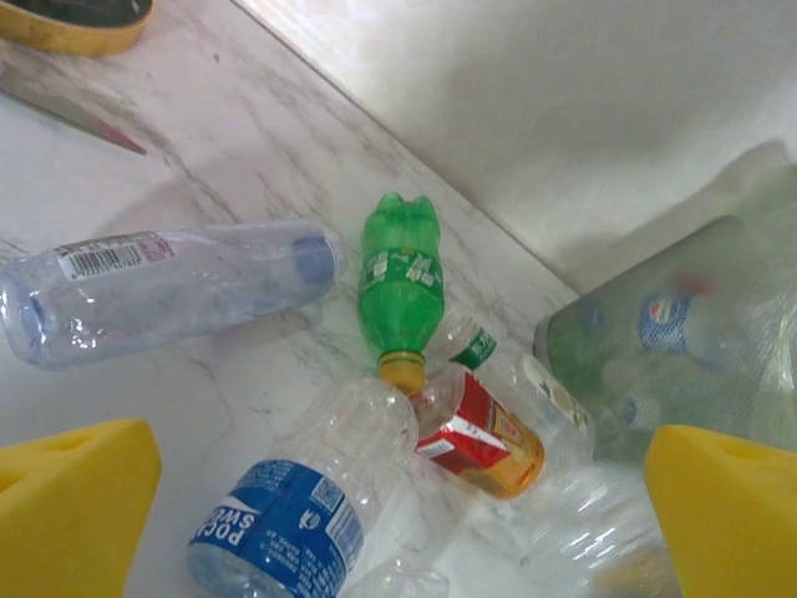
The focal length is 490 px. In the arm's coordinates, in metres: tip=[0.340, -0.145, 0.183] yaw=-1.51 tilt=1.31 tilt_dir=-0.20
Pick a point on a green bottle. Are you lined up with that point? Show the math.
Green bottle: pixel (402, 304)
Going straight down, the gripper lands at: (104, 567)
Gap right in the picture ≈ 0.115 m
Gap up in the picture ≈ 0.169 m
Picture right, in the arm's axes = (cos(yaw), sin(yaw)) = (cos(-1.51), sin(-1.51)) = (0.061, -0.998)
Picture up, in the arm's axes = (-sin(yaw), cos(yaw)) = (0.998, 0.061)
Move = gap right · picture right + gap up · picture up = 0.115 · (0.061, -0.998) + 0.169 · (0.998, 0.061) = (0.176, -0.104) m
Target = tip + move = (0.340, -0.145) + (0.176, -0.104) = (0.516, -0.249) m
Distance to move = √(0.176² + (-0.104)²) = 0.204 m
Lined up (within 0.02 m)? 0.204 ≥ 0.02, so no
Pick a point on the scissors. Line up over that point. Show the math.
Scissors: pixel (26, 96)
Going straight down, the gripper lands at: (104, 567)
Gap right in the picture ≈ -0.120 m
Gap up in the picture ≈ 0.206 m
Picture right, in the arm's axes = (cos(yaw), sin(yaw)) = (cos(-1.51), sin(-1.51)) = (0.061, -0.998)
Picture up, in the arm's axes = (-sin(yaw), cos(yaw)) = (0.998, 0.061)
Move = gap right · picture right + gap up · picture up = -0.120 · (0.061, -0.998) + 0.206 · (0.998, 0.061) = (0.198, 0.132) m
Target = tip + move = (0.340, -0.145) + (0.198, 0.132) = (0.538, -0.013) m
Distance to move = √(0.198² + 0.132²) = 0.238 m
Lined up already (within 0.02 m)? 0.238 ≥ 0.02, so no
